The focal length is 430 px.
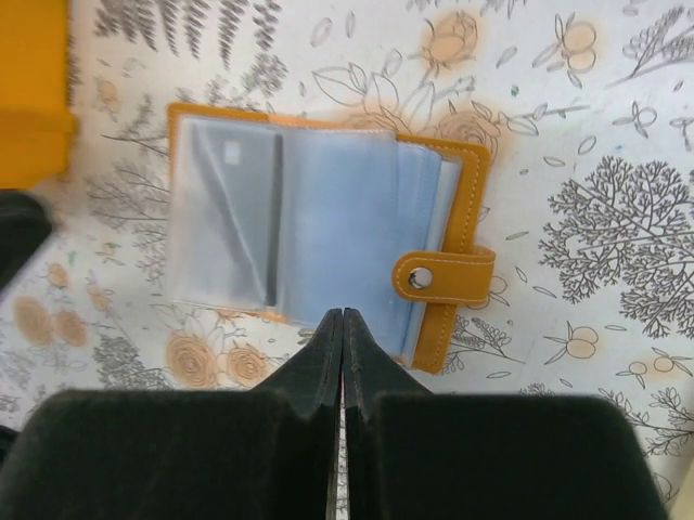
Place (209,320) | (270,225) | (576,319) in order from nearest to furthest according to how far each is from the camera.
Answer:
(576,319) → (270,225) → (209,320)

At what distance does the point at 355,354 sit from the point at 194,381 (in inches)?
8.02

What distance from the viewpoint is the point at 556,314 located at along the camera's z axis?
0.179m

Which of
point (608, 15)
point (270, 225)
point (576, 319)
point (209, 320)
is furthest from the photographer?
point (209, 320)

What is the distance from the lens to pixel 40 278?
0.975ft

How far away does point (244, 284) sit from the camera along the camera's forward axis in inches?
8.83

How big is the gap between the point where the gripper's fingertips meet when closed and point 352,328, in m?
0.026

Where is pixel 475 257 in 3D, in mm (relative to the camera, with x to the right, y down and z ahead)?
(50, -3, 167)

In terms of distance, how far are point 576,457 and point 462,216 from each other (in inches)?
5.98

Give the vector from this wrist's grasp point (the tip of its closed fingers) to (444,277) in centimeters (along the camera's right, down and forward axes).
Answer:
(3.9, -1.4, 1.9)

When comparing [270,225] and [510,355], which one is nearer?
[510,355]

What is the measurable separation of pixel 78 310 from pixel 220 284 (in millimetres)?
135

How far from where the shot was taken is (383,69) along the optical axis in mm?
176

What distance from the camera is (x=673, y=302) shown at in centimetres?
16.2

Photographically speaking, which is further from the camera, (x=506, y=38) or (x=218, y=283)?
(x=218, y=283)

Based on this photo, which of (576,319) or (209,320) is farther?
(209,320)

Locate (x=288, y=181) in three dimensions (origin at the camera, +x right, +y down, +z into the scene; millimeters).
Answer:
(-28, -39, 203)

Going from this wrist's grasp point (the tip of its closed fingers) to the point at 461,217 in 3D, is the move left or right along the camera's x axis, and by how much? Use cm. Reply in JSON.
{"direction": "right", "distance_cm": 4.9}

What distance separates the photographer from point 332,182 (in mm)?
188

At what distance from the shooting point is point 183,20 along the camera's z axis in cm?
20.2

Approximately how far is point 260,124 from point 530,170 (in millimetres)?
122

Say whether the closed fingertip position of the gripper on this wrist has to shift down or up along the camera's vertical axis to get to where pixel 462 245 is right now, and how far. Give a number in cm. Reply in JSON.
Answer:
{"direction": "up", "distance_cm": 2.8}

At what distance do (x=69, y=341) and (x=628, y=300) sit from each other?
34.5 cm

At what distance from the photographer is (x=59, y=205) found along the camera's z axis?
0.883ft

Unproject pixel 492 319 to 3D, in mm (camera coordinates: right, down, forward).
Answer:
(65, 24, 190)

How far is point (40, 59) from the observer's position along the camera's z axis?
0.218 metres

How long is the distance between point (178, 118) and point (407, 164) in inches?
4.82
